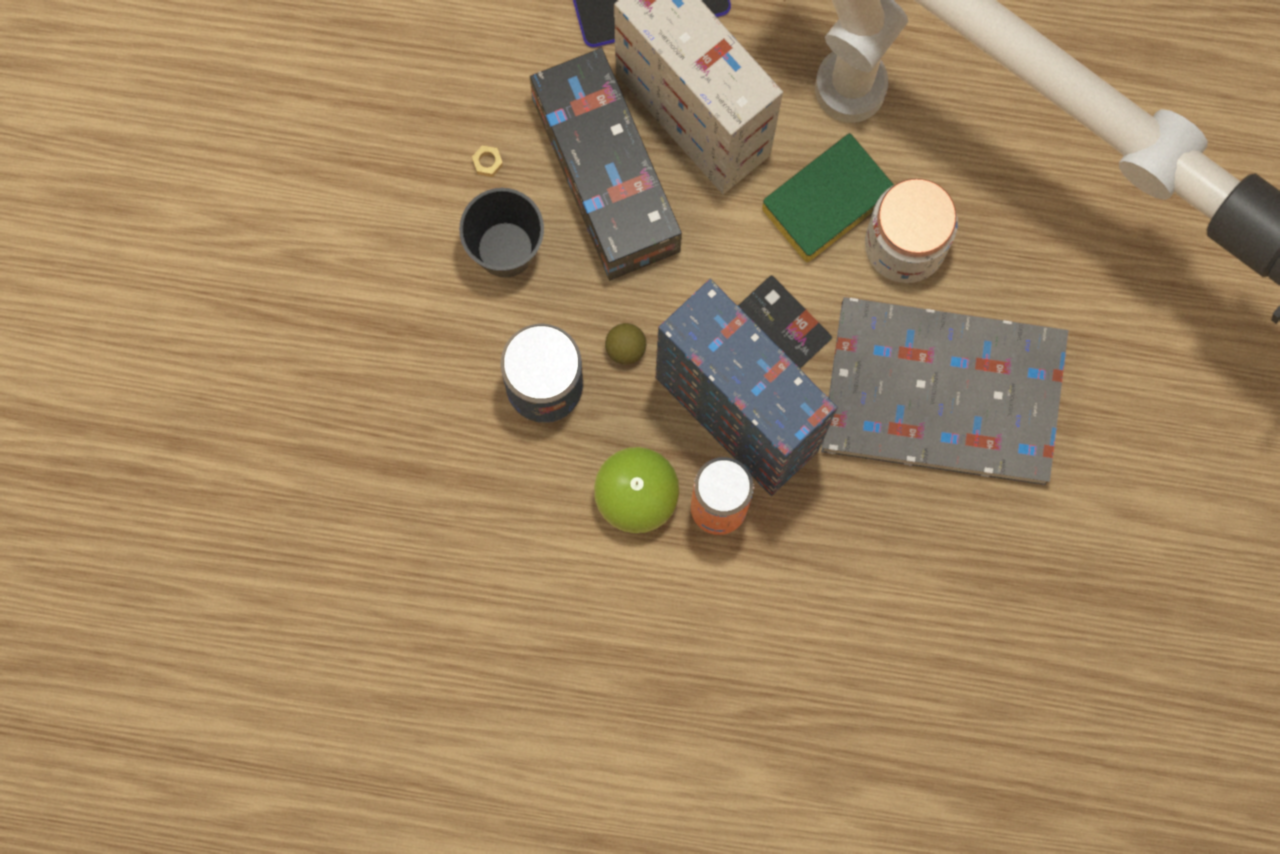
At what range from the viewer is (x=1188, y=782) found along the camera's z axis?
2.423 meters

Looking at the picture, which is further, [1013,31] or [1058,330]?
[1058,330]

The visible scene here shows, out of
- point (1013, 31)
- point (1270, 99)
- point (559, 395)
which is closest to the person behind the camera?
point (1013, 31)

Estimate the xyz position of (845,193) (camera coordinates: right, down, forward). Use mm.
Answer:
(196, -223, 2488)

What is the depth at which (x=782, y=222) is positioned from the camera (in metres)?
2.482

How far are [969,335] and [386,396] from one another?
55.7cm

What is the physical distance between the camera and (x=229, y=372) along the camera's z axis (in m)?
2.487

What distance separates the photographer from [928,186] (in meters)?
2.412

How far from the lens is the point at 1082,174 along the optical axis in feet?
8.287

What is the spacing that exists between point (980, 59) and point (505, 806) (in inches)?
33.63

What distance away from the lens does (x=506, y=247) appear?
8.221ft

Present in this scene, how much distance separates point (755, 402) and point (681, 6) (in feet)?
1.222

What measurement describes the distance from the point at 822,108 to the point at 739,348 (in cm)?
37.3

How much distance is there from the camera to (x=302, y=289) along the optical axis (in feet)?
8.207

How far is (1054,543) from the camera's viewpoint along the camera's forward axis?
246.2cm

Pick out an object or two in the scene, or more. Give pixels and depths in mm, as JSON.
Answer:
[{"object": "sponge", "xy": [827, 197], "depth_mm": 2487}]

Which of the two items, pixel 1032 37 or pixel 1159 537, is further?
pixel 1159 537

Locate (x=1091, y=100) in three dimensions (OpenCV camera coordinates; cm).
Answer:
(37.9, -27.4, 219.3)
